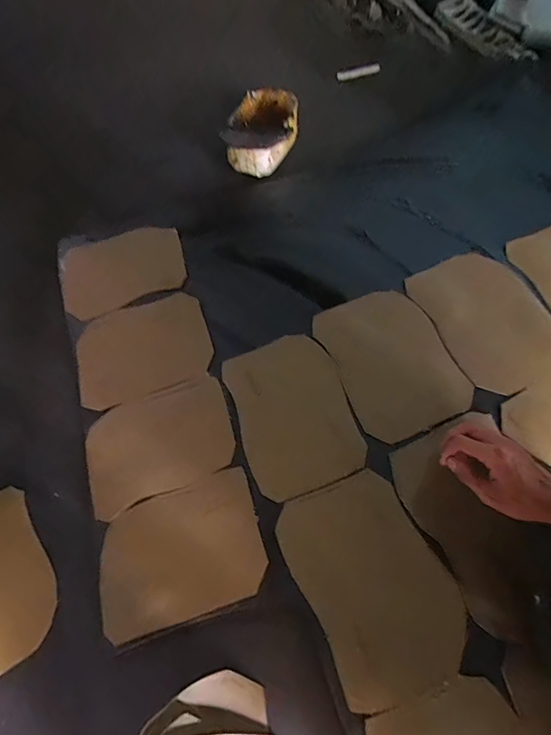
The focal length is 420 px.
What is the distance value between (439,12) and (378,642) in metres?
1.632

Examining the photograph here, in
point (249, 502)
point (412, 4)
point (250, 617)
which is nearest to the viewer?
point (250, 617)

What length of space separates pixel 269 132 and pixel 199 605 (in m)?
0.877

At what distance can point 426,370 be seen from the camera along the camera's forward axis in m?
0.669

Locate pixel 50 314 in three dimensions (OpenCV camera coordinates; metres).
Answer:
(-0.489, -0.115, 0.901)

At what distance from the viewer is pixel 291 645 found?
49.4cm

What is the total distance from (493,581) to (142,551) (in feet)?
1.513

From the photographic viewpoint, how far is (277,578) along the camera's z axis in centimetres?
52.7

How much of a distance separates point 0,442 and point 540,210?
3.405ft

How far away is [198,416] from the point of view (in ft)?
2.252

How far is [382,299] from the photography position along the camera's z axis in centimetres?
65.3

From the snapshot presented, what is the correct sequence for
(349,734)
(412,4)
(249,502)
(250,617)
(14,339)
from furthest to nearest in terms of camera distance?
(412,4)
(14,339)
(249,502)
(250,617)
(349,734)

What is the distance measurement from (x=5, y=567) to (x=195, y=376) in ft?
1.311

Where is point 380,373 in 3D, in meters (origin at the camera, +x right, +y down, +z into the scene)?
(0.179, 0.010, 0.711)

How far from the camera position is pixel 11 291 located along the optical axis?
33.95 inches

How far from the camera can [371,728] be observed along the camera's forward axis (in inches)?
17.61

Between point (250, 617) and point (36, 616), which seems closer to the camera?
point (250, 617)

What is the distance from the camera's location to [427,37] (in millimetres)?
1128

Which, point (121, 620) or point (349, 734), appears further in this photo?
point (121, 620)

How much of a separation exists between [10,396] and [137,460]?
1.288ft

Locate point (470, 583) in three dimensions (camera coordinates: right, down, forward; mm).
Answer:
(241, 267, 514)

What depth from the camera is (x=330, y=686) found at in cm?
46.8
